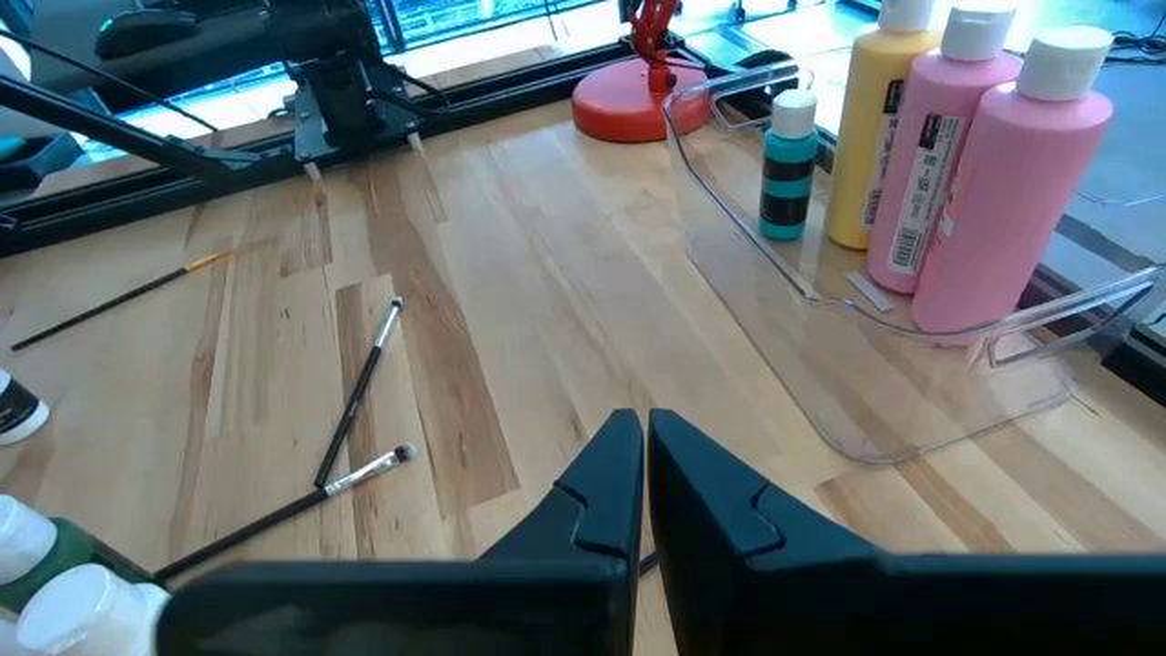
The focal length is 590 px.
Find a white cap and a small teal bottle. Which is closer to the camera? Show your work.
White cap: at (1070, 48), depth ~ 23.3 cm
Small teal bottle: at (791, 135), depth ~ 37.6 cm
Comparison: 23.3 < 37.6
Closer: white cap
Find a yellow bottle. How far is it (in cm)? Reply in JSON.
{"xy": [888, 46], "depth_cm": 31.9}
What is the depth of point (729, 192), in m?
0.49
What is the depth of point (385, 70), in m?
0.62
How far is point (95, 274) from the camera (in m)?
0.52
